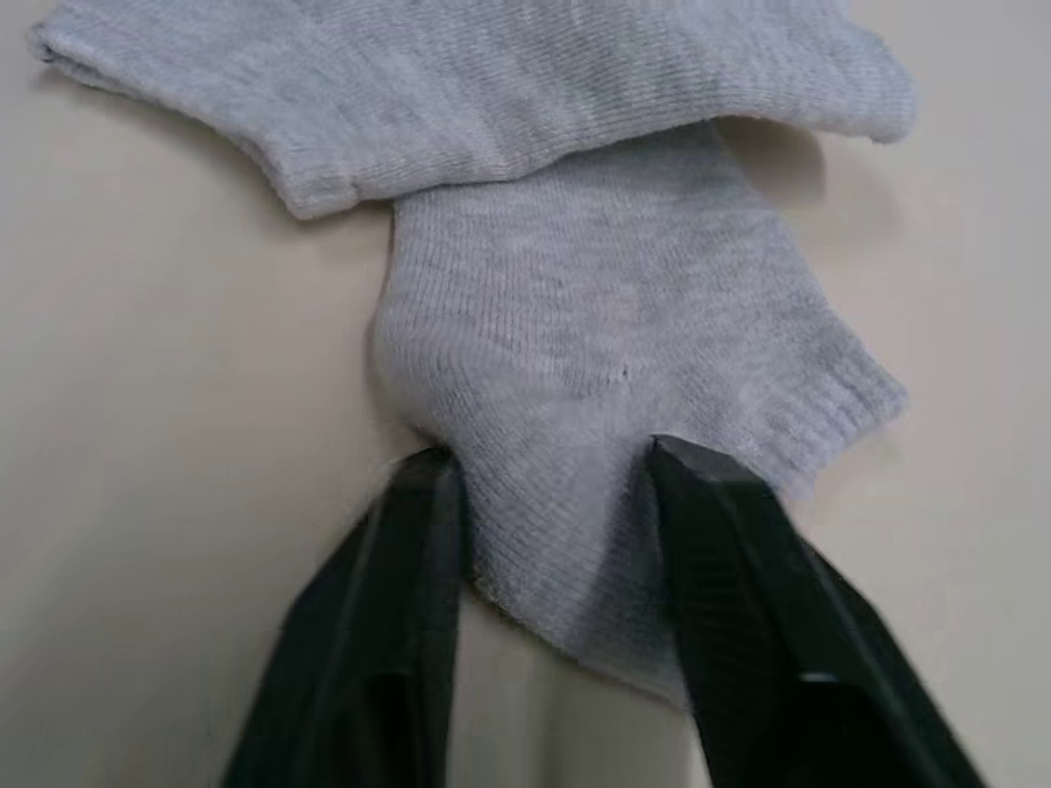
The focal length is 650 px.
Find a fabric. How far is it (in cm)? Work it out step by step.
Pixel: (358, 99)
Edge pixels: (174, 109), (912, 109)
Size in the image = 912 − 174 = 738 px
True size ≈ 14.2 cm
Distance = focal length × true size ÷ size in the image = 650 × 14.2 ÷ 738 = 12.5 cm
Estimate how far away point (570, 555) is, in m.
0.087
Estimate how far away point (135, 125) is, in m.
0.125
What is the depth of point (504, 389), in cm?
9.5
